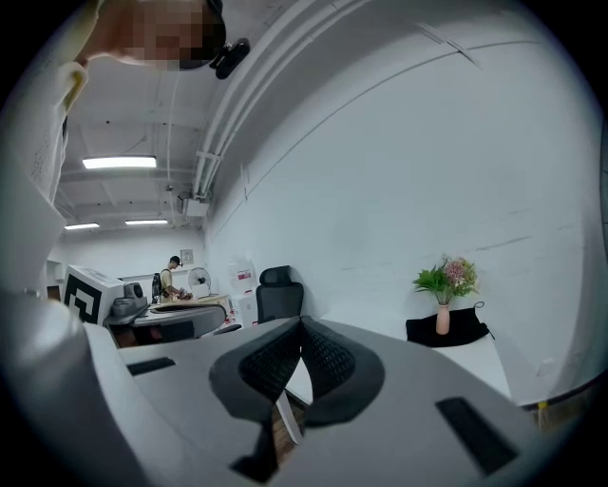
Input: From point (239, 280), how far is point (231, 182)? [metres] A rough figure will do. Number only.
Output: 1.8
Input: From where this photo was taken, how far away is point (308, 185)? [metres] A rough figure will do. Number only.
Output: 1.0
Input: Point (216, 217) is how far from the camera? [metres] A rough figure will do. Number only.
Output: 3.2
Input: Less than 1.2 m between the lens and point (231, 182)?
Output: No.
